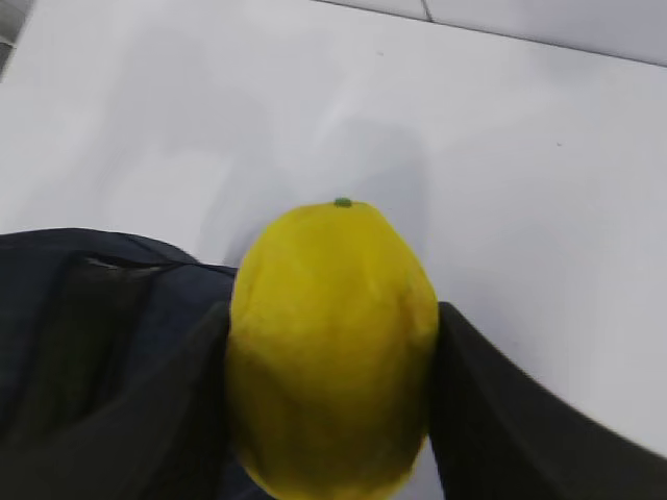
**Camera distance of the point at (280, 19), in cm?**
Roughly 46.6 centimeters

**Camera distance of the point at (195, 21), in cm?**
Roughly 50.8 centimeters

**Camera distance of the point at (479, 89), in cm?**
Roughly 37.9 centimeters

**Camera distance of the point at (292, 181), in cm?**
Roughly 42.9 centimeters

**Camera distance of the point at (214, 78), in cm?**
Roughly 48.5 centimeters

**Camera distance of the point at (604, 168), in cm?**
Roughly 33.2 centimeters

